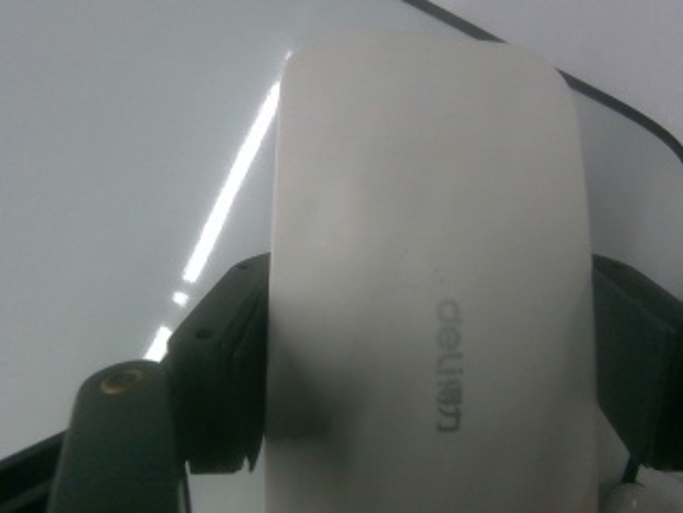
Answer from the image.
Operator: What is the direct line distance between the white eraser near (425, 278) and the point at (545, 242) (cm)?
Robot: 2.4 cm.
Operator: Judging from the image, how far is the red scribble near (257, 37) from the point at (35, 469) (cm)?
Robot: Not in this picture.
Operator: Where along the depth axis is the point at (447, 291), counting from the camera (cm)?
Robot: 8.3 cm.
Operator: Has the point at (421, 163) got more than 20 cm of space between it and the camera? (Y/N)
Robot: N.
